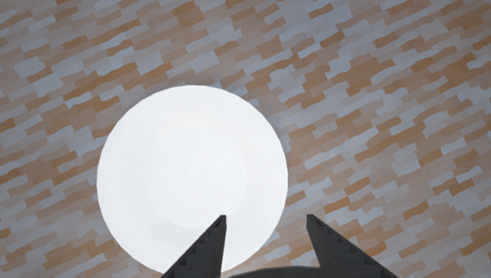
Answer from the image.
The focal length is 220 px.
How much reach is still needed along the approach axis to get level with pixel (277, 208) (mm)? 93 millimetres
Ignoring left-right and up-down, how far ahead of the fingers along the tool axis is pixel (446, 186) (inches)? 4.9 inches
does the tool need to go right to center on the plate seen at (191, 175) no
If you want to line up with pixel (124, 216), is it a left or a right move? left
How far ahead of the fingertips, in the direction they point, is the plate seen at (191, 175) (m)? 0.116 metres
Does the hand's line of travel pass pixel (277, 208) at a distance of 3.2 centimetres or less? no
